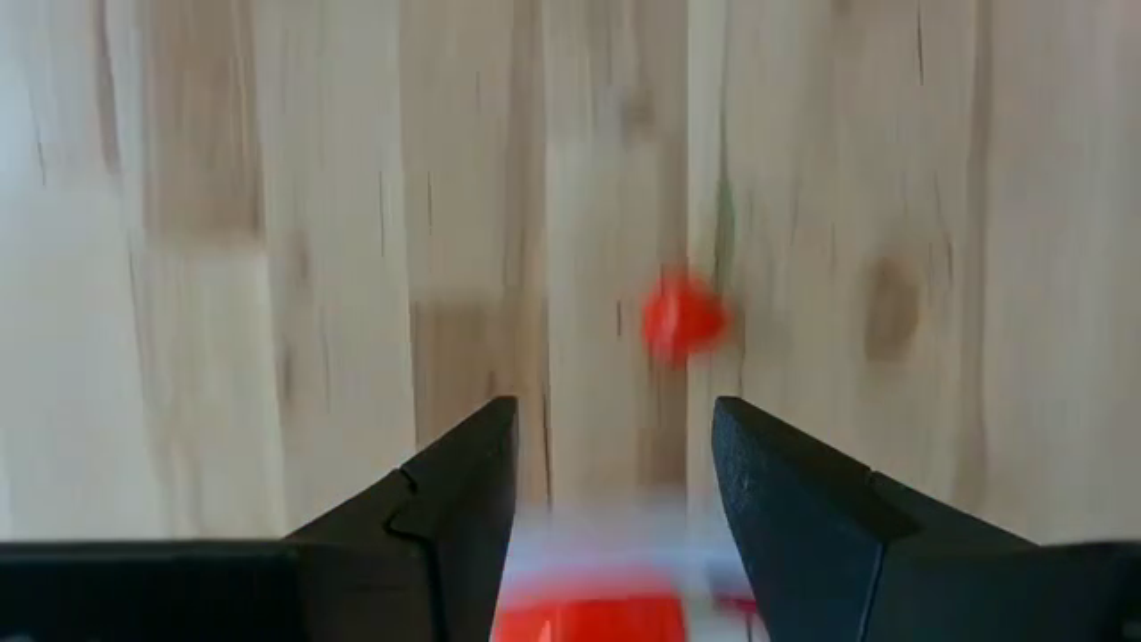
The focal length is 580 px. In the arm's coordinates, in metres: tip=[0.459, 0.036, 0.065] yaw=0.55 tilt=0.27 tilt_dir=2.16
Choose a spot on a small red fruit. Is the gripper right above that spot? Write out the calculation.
Small red fruit: at (683, 312)
Spot straight below the gripper: (611, 370)
Gap right in the image ≈ 0.023 m
Gap up in the image ≈ 0.018 m
Image right, in the arm's axes = (cos(yaw), sin(yaw)) = (cos(0.55), sin(0.55)) = (0.853, 0.523)
Image up, in the arm's axes = (-sin(yaw), cos(yaw)) = (-0.523, 0.853)
Move = gap right × image right + gap up × image up = 0.023 × (0.853, 0.523) + 0.018 × (-0.523, 0.853) = (0.010, 0.027) m
Target = tip + move = (0.459, 0.036) + (0.010, 0.027) = (0.469, 0.063) m
Distance to move = √(0.010² + 0.027²) = 0.029 m
Lined up (within 0.02 m)? 0.029 ≥ 0.02, so no
